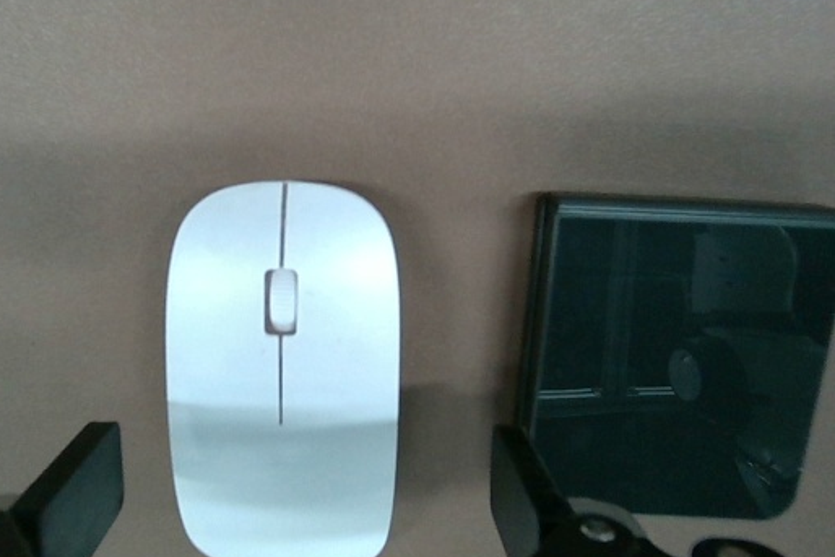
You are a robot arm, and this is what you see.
### What's the distance to the mouse at pixel (281,304) from the camera position? (in centimeters)
14.6 cm.

### Is the mouse at pixel (281,304) left or right of the gripper, and by how much? (in centimeters)
0.5 cm left.

